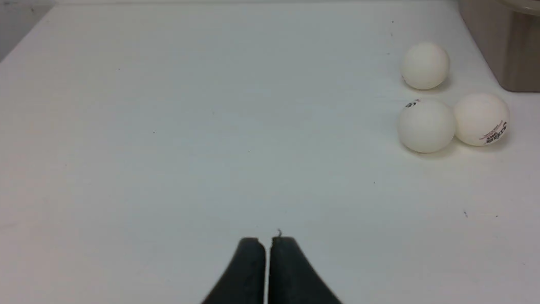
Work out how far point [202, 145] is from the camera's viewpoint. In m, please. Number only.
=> 0.369
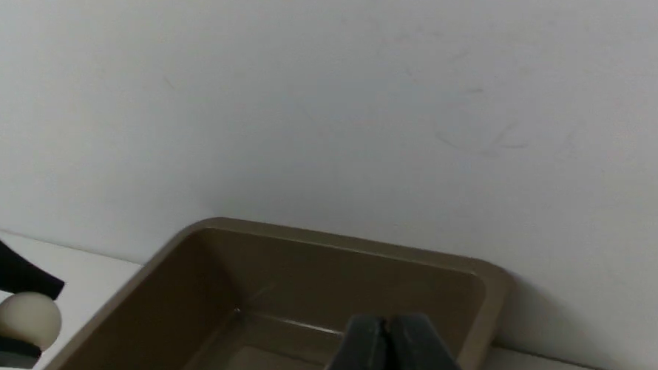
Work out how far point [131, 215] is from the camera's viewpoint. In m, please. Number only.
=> 0.696
